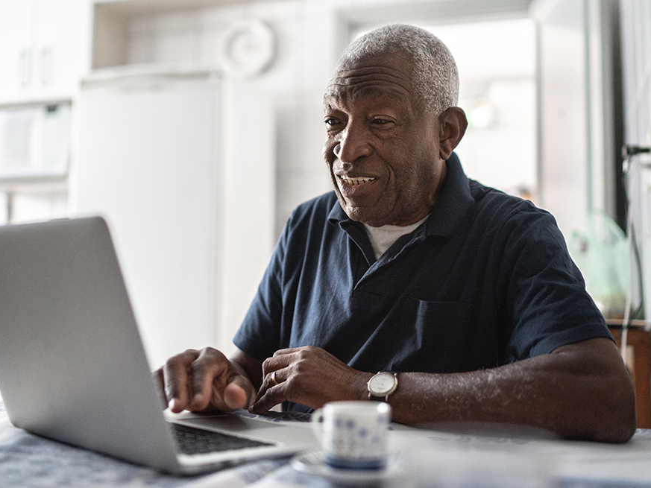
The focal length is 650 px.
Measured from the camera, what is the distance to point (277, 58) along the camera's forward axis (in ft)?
10.7

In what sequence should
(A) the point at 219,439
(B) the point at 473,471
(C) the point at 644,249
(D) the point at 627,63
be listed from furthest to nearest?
(D) the point at 627,63
(C) the point at 644,249
(A) the point at 219,439
(B) the point at 473,471

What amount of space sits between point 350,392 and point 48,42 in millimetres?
3034

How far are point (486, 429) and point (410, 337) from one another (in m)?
0.62

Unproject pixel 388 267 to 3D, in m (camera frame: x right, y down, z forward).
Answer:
(0.11, 0.04, 1.16)

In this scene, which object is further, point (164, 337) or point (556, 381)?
point (164, 337)

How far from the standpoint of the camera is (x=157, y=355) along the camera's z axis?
2.74 meters

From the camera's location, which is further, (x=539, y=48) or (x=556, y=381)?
(x=539, y=48)

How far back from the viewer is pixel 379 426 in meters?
0.56

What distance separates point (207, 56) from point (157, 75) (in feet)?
2.26

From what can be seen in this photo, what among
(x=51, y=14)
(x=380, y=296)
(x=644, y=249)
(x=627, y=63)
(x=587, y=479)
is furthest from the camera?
(x=51, y=14)

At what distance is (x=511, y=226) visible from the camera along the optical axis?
1100 mm

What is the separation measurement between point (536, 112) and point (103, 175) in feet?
6.18

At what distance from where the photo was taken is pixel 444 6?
296 centimetres

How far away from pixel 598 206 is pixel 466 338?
150 cm

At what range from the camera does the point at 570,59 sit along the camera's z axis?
2518 mm

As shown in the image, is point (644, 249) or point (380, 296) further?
point (644, 249)

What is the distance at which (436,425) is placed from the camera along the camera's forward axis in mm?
838

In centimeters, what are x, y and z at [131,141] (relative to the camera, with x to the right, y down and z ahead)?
(-84, -45, 282)

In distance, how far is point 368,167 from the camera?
46.9 inches

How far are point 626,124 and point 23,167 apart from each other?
2.64 metres

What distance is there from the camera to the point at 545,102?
2.69m

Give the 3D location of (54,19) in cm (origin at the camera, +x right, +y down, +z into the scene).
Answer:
(-137, -113, 328)
